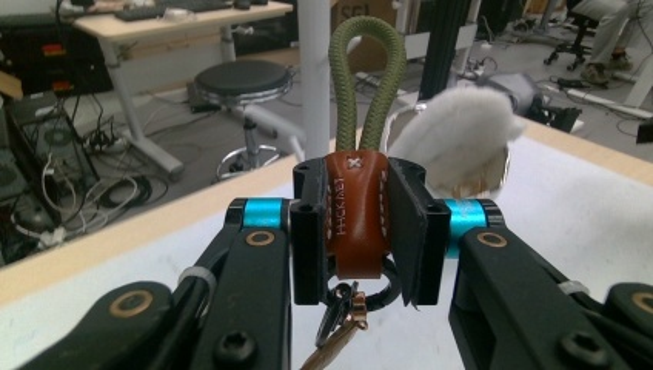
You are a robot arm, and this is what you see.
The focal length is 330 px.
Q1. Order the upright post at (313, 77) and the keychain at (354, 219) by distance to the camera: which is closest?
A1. the keychain

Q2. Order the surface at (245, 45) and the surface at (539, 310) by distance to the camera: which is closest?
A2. the surface at (539, 310)

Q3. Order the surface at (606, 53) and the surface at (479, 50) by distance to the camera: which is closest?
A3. the surface at (606, 53)

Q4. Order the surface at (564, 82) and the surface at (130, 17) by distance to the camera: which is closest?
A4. the surface at (130, 17)

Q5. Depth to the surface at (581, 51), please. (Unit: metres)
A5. 3.02 metres

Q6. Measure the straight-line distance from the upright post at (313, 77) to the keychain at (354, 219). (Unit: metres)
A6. 0.15 metres

